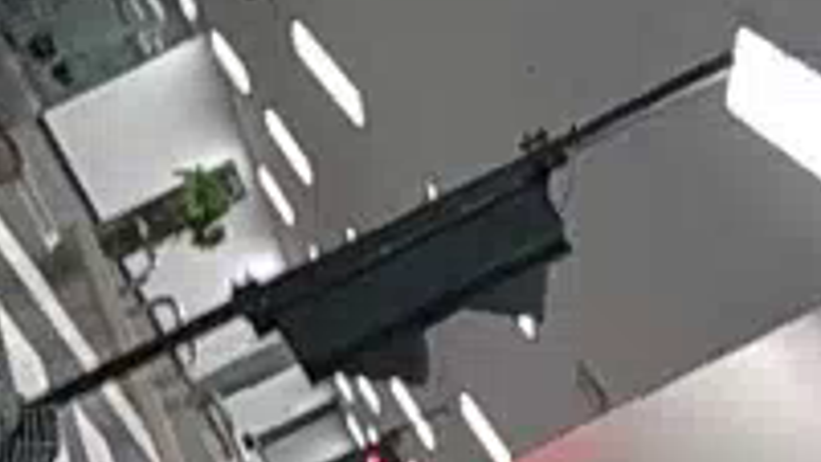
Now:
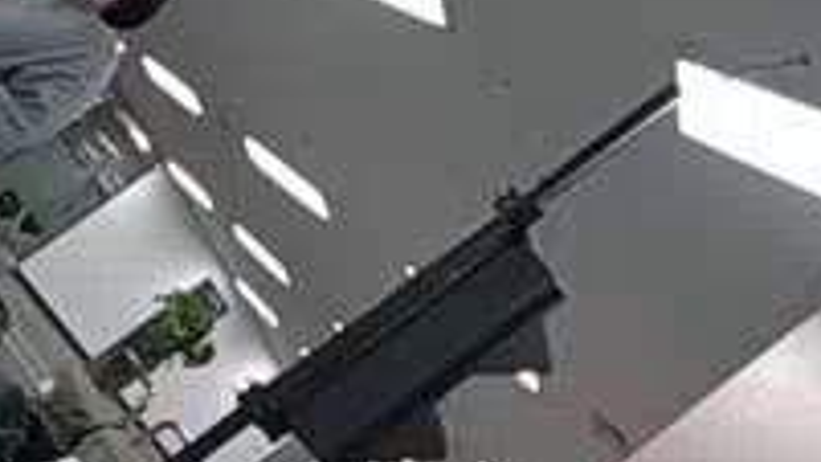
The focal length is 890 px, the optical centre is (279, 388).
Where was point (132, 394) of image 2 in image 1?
[136, 264]
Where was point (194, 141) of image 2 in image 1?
[241, 16]
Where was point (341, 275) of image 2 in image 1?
[365, 180]
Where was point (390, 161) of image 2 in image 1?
[433, 76]
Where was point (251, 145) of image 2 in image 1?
[298, 31]
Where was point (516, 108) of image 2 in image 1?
[570, 46]
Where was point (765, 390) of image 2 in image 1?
[749, 375]
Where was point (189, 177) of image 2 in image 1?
[231, 53]
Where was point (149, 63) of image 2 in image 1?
out of view
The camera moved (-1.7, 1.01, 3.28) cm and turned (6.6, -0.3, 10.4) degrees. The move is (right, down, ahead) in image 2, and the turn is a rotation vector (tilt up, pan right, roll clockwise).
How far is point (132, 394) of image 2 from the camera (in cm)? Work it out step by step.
In image 1: (136, 264)
Lens distortion: small
With the camera's turn undone = (136, 264) rotated by (-6.6, 0.3, -10.4) degrees = (131, 394)
Disparity in x = 131 - 132 = -1 px, too small to triangulate
Depth by eye ≈ 755.2 cm
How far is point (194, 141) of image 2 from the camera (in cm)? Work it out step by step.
In image 1: (241, 16)
Lens distortion: small
With the camera's turn undone = (241, 16) rotated by (-6.6, 0.3, -10.4) degrees = (192, 143)
Disparity in x = 192 - 194 = -2 px, too small to triangulate
Depth by eye ≈ 727.5 cm
